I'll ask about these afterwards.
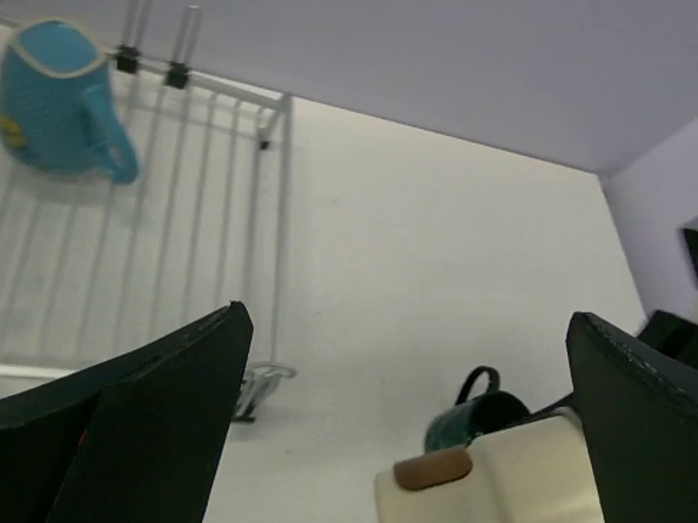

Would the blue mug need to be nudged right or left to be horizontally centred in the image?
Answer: Right.
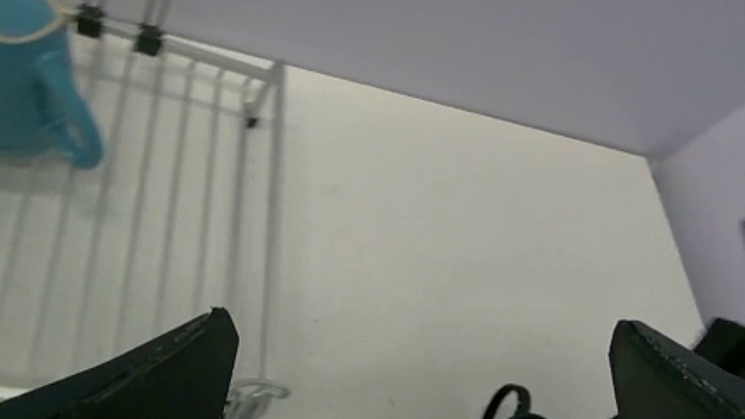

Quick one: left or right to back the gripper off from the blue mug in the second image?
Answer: Right.
